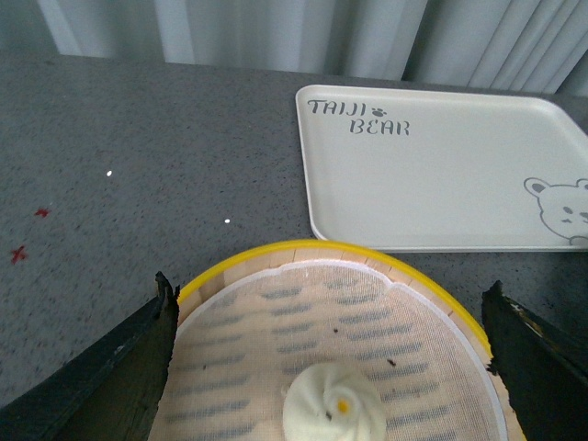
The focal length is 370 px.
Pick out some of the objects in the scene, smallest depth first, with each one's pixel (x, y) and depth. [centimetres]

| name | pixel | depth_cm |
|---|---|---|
| white steamed bun | [327, 401] | 19.0 |
| white rectangular tray | [389, 170] | 41.2 |

